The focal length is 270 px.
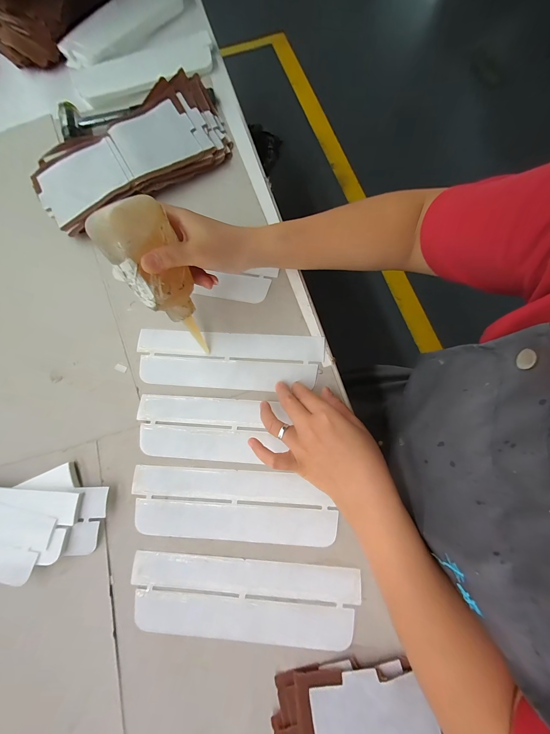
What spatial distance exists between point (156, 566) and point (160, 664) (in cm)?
8.4

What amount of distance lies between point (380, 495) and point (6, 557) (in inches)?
14.47

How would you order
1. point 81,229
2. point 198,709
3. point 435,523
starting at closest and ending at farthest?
point 435,523 → point 198,709 → point 81,229

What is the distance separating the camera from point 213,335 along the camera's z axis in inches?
13.20

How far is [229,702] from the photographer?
0.819 feet

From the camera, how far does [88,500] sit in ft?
0.939

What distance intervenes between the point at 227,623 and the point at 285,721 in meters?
0.089

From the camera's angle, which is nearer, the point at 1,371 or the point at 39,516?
the point at 39,516

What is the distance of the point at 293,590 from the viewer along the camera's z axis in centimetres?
26.9

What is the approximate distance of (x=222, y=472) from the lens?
0.976 ft

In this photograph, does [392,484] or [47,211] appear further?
[47,211]

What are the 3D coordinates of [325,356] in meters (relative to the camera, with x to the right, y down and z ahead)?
(0.060, -0.012, 0.319)

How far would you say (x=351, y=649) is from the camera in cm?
25.4

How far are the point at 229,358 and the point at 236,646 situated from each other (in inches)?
11.36

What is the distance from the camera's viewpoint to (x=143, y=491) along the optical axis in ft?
0.972

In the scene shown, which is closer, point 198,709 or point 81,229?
point 198,709

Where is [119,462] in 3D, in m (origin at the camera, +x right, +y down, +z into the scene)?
(-0.177, 0.109, 0.306)

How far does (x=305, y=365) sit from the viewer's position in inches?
12.53

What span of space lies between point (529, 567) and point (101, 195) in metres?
0.571

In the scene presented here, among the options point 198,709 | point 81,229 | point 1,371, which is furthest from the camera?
point 81,229

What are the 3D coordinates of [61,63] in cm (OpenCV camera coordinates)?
(-36.5, -52.0, 45.9)

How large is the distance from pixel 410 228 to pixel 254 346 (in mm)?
219

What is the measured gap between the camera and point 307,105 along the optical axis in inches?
61.62
